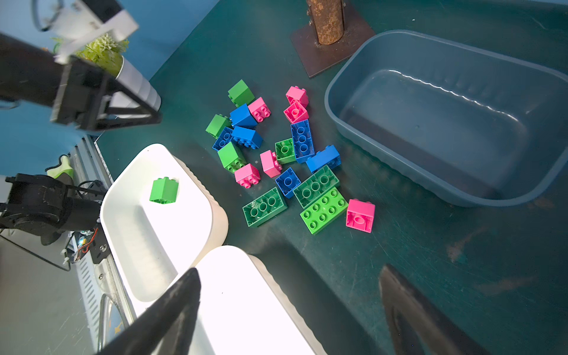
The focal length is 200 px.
Teleop here, how wide is the small pink brick at [359, 210] so I can set the jaws (centimeters)? No need to be exact. Leave out the unit.
=> 3
How far off is the small pink brick at [359, 210] from whoever took this picture (centimeters)? No need to be exact. Leave out the unit.
=> 25
How far does the blue brick at [287, 181] lie from the point of view of this shot (centimeters)? No need to be exact. Leave out the unit.
=> 31
